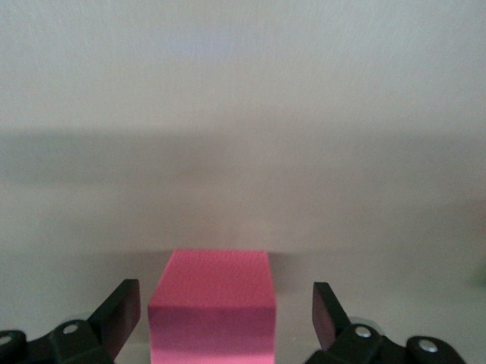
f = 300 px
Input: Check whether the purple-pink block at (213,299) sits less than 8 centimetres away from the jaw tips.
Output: yep
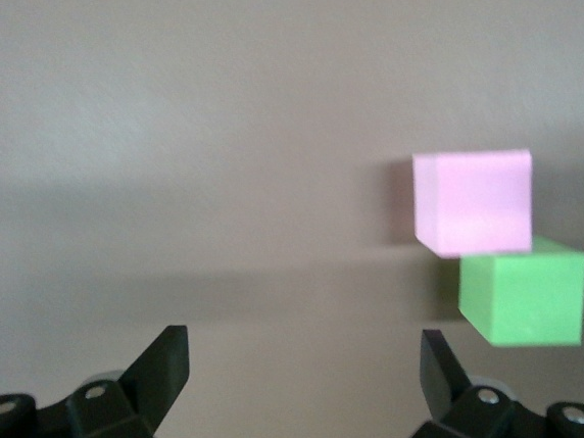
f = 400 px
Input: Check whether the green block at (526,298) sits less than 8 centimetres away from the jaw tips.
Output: nope
